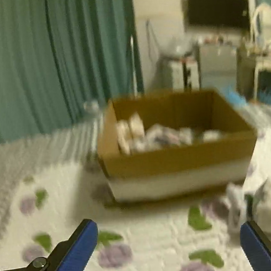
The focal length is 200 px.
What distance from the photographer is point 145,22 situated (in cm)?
183.8

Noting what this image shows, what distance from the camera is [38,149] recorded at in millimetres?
489

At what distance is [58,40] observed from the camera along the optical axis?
184.3cm

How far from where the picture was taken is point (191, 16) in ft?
5.713

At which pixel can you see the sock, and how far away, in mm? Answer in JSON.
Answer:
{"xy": [236, 207], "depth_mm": 234}

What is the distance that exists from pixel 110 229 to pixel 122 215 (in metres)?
0.030

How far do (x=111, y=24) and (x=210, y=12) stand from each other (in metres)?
1.047

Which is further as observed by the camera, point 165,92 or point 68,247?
point 165,92

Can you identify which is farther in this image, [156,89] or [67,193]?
[156,89]

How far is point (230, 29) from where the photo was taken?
5.857 ft

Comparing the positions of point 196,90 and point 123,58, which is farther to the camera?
point 123,58

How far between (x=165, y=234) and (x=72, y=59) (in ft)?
7.013

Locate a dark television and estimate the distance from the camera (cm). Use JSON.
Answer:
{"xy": [216, 11], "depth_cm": 168.7}

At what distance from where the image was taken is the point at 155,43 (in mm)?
1929

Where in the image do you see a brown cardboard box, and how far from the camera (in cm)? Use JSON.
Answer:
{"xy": [178, 159], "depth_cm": 23.1}

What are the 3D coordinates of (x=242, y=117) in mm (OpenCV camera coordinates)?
(161, -33, 270)

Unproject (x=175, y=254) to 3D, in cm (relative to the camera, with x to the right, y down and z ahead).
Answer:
(4.7, 15.0, 21.2)

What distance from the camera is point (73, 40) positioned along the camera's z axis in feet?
6.218

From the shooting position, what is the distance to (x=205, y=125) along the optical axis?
41.2 cm

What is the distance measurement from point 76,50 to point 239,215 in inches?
85.72
